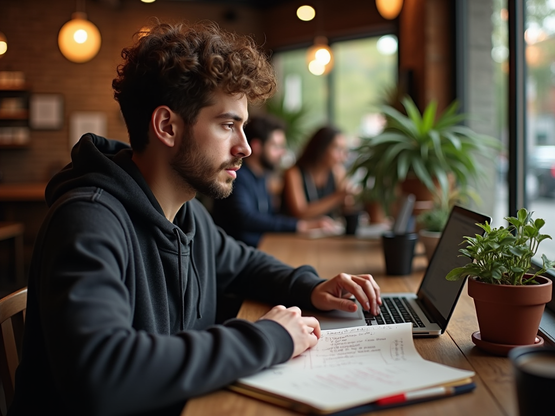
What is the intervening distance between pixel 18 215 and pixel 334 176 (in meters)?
4.93

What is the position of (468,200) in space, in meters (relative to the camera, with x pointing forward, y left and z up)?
(2.56, -0.90, 0.04)

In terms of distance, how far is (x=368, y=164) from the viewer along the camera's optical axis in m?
2.61

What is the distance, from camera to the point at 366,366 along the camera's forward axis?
100 centimetres

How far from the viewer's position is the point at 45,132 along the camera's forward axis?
25.3ft

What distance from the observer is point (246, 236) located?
11.2ft

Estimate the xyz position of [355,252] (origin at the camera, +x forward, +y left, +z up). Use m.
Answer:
(2.45, -0.35, -0.20)

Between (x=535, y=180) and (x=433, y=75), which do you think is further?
(x=433, y=75)

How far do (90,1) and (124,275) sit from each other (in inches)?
295

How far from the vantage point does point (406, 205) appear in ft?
7.89

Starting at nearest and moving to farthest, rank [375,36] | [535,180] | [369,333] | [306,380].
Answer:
[306,380] → [369,333] → [535,180] → [375,36]

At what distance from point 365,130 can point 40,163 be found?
4.52 metres

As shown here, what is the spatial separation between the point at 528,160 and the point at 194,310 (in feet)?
5.28

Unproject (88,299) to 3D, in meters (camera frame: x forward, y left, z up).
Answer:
(0.91, 0.31, -0.15)

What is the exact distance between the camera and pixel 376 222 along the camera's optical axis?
335 cm

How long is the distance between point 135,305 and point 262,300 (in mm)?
514

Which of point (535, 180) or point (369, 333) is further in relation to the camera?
point (535, 180)

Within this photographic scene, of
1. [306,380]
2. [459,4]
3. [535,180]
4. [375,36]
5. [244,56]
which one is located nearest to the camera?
[306,380]

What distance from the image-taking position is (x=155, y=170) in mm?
1364

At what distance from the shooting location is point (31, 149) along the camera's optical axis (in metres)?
7.68

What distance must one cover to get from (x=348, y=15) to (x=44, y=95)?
4.31 m

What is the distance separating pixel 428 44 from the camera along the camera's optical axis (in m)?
3.83

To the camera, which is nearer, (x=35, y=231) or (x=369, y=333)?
(x=369, y=333)
